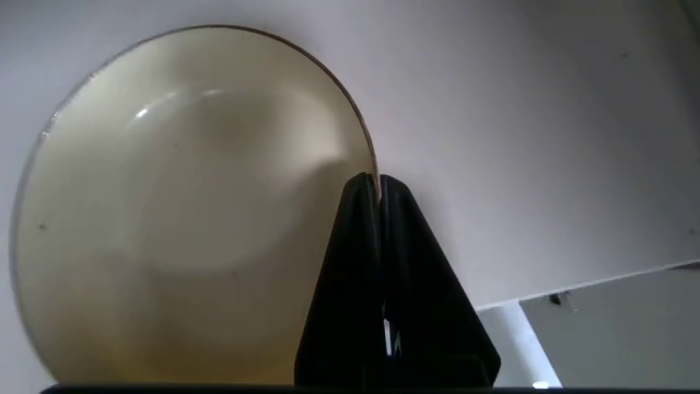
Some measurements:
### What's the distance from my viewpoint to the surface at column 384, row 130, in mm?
143 mm

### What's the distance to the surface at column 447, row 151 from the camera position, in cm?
13.7 cm

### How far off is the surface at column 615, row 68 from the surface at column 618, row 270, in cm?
7.7 cm

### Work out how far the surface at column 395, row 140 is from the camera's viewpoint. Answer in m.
0.141 m

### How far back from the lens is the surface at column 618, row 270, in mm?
123 mm

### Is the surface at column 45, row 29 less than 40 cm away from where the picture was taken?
yes

